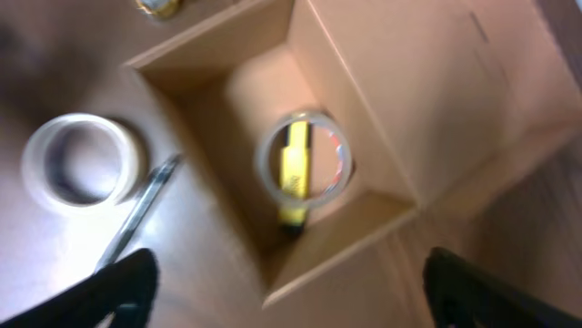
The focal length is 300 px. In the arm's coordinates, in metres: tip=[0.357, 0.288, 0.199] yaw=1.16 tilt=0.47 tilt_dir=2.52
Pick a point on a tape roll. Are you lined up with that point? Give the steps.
Tape roll: at (37, 168)
Spot straight below the gripper: (268, 203)
Offset right in the picture ≈ -0.214 m
Offset up in the picture ≈ 0.034 m
Picture right, in the arm's axes = (cos(yaw), sin(yaw)) = (cos(1.16), sin(1.16)) = (0.399, 0.917)
Picture up, in the arm's axes = (-sin(yaw), cos(yaw)) = (-0.917, 0.399)
Move = offset right × picture right + offset up × picture up = -0.214 × (0.399, 0.917) + 0.034 × (-0.917, 0.399) = (-0.117, -0.183) m
Target = tip + move = (0.357, 0.288) + (-0.117, -0.183) = (0.240, 0.105) m
Length of the move = √((-0.117)² + (-0.183)²) = 0.217 m
Lined up (within 0.02 m)? 0.217 ≥ 0.02, so no
